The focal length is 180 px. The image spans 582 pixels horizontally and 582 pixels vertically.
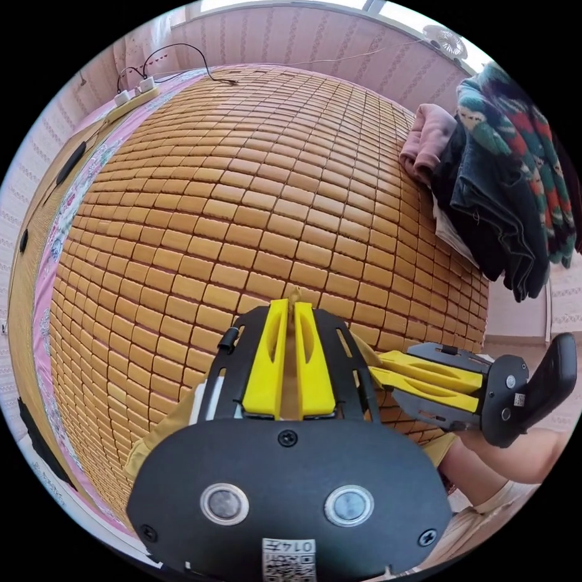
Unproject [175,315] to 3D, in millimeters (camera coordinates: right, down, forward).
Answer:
(-149, 30, 196)

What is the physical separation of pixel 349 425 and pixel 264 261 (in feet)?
0.642

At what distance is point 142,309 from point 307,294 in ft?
0.748

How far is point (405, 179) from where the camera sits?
265mm

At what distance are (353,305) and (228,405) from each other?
0.196 metres

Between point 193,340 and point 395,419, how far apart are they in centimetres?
32.8

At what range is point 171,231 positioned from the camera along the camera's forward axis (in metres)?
0.207

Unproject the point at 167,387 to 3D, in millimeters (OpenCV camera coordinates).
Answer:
(-170, 129, 182)

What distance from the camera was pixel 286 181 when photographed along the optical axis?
0.766ft

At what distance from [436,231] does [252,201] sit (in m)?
0.323

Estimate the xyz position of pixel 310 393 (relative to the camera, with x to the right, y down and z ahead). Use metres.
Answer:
(0.008, 0.041, 0.064)

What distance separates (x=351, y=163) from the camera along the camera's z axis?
0.831 ft

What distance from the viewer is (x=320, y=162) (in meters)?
0.245

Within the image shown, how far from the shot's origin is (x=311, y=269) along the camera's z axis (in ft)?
0.723

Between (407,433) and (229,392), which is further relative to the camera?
(407,433)

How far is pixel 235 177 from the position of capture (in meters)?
0.226

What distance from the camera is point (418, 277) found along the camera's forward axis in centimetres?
23.9

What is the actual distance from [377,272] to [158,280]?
0.991 ft

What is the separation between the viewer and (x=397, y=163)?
0.270m

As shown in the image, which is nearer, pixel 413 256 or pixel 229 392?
pixel 229 392

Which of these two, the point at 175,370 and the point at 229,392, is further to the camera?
the point at 175,370
